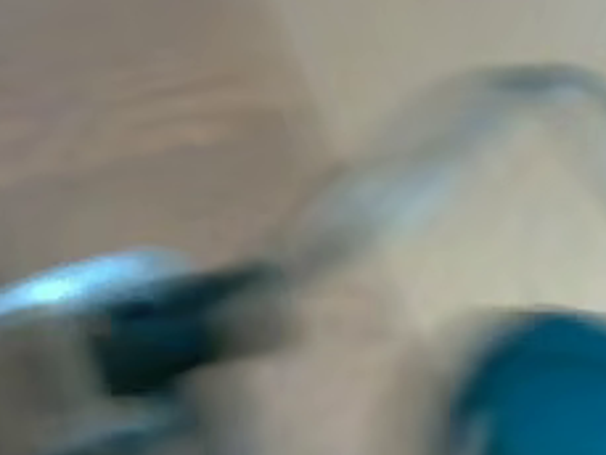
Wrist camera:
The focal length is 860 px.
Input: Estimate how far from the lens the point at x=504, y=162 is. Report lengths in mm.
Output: 786 mm
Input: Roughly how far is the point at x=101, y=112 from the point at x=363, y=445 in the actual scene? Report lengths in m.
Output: 0.352 m
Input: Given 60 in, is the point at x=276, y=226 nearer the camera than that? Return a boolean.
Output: true
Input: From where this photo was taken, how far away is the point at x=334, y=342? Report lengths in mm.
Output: 795 mm
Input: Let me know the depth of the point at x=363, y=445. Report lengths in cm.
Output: 75.7 cm
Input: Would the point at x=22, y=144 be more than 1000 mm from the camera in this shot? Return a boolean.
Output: false
